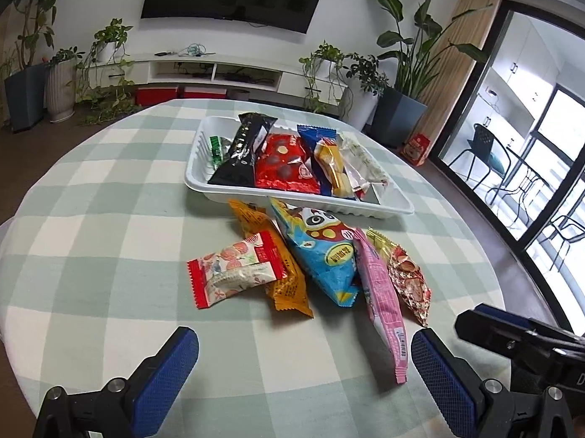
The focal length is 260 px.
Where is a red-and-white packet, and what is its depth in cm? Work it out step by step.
Position in the image: (250, 263)
Opposite edges: (225, 247), (241, 290)
Size in pixels = √((241 − 225)² + (290 − 247)²) = 46 px
Actual size ≈ 3.4 cm
Depth = focal length × actual size / size in pixels = 260 × 3.4 / 46 = 19.2 cm
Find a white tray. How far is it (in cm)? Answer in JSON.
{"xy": [199, 168], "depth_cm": 24.9}
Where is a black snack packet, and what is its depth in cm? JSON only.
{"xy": [236, 170], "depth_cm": 25.0}
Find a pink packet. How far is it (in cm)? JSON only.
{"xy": [380, 295], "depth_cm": 17.4}
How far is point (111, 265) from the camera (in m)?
0.164
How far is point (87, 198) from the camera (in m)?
0.196
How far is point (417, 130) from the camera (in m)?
2.192
